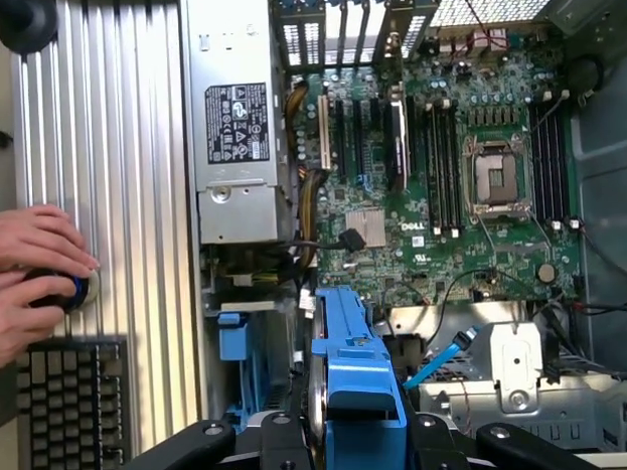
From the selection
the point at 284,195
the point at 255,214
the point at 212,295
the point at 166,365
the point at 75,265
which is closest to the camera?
the point at 255,214

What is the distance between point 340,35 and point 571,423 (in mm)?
443

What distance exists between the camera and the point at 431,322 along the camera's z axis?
480mm

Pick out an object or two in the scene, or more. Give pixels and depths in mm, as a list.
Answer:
- black keyboard [69, 406]: 456 mm

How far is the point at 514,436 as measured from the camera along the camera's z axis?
10.2 centimetres

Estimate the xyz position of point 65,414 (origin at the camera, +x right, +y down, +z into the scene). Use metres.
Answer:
(-0.290, 0.210, 0.454)

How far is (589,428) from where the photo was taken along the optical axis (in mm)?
373

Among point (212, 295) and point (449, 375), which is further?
point (449, 375)

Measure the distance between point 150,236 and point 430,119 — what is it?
0.365 meters

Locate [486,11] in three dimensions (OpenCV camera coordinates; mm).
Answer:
(176, -228, 403)

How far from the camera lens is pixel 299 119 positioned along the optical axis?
1.544ft

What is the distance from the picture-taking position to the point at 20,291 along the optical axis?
394 mm

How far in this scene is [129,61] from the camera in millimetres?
504

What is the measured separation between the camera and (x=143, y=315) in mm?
494

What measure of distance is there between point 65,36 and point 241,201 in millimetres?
391

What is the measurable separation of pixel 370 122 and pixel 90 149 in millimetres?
358

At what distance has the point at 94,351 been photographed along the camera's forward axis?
18.10 inches

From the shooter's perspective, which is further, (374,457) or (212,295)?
(212,295)
